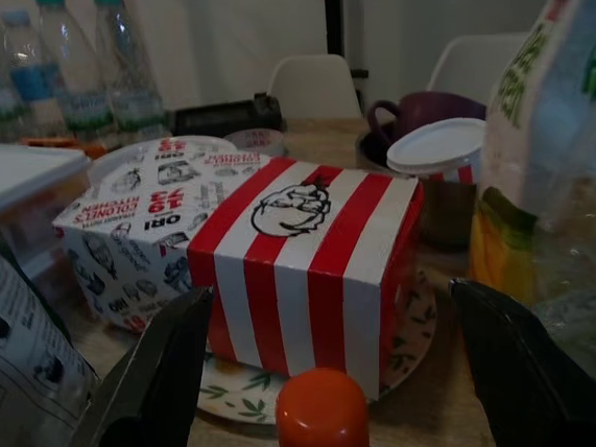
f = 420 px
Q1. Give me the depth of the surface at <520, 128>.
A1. around 163 millimetres

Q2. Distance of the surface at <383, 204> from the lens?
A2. around 238 millimetres

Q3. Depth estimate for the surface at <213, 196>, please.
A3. around 255 millimetres

